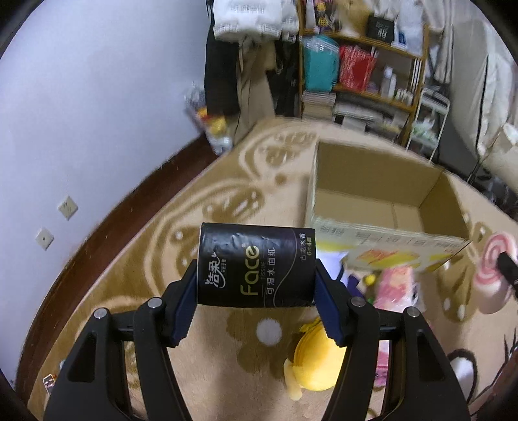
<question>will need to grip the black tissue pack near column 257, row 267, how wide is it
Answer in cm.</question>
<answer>4.4</answer>
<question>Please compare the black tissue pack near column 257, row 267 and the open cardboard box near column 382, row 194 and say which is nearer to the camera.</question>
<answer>black tissue pack</answer>
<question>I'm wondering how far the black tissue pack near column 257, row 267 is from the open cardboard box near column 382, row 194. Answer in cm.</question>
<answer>31.8</answer>
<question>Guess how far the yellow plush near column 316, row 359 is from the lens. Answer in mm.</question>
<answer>149</answer>
